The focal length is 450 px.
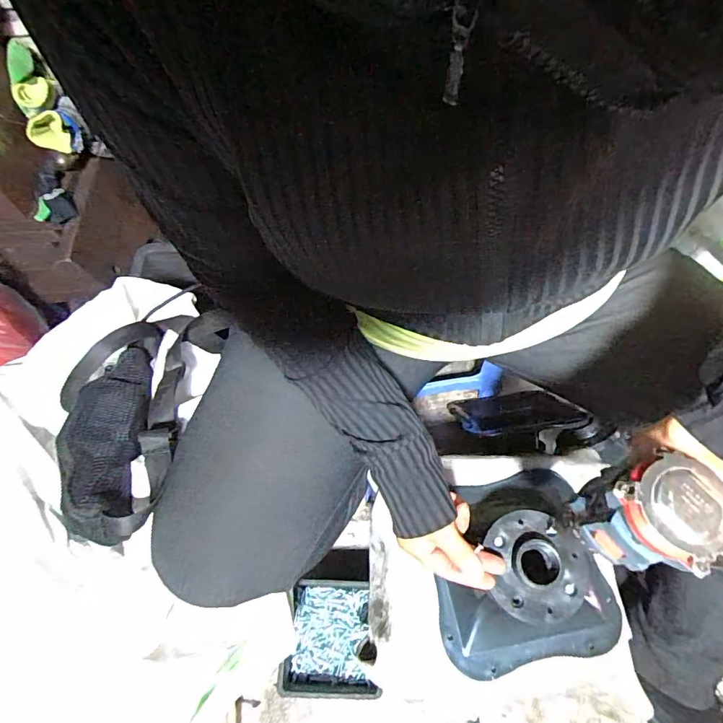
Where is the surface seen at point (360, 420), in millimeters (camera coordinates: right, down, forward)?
(-1, 52, 395)

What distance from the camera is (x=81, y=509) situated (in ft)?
1.267

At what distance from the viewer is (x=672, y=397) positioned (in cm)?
58.7

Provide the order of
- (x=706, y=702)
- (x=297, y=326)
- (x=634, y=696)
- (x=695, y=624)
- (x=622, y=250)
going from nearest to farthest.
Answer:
(x=622, y=250) < (x=297, y=326) < (x=634, y=696) < (x=695, y=624) < (x=706, y=702)

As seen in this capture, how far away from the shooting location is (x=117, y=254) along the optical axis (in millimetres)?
661

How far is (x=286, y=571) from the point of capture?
0.415m

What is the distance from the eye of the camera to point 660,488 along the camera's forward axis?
24.7 cm

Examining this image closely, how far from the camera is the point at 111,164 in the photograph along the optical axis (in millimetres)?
704

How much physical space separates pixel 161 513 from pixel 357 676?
38.1 centimetres

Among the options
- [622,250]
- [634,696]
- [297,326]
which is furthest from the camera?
[634,696]

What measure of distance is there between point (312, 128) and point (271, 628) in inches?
26.93

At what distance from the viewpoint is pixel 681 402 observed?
1.921 feet

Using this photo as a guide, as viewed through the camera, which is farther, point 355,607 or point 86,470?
point 355,607

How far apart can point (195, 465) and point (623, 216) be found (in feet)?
1.237

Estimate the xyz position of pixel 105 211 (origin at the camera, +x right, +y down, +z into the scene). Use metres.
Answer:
(-0.382, -0.224, 0.671)

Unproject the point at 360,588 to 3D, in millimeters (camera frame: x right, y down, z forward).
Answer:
(-2, 316, 624)

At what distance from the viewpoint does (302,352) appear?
0.391m

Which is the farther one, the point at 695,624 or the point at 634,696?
the point at 695,624

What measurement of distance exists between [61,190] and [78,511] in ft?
1.598

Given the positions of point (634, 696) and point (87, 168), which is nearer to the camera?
point (634, 696)

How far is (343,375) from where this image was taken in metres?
0.390

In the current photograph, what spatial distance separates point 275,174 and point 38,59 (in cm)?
63.5

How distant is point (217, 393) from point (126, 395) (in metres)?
0.101
